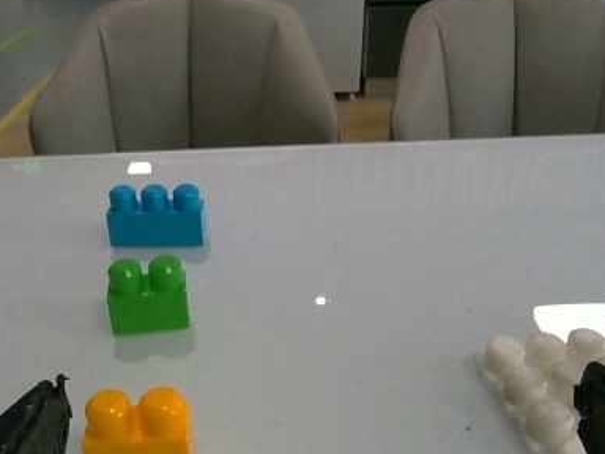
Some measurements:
distance camera to the yellow block seen at column 136, row 435: 14 inches
direct distance the yellow block seen at column 136, row 435–the spot at column 564, row 387: 11 inches
range to the spot at column 22, row 290: 22 inches
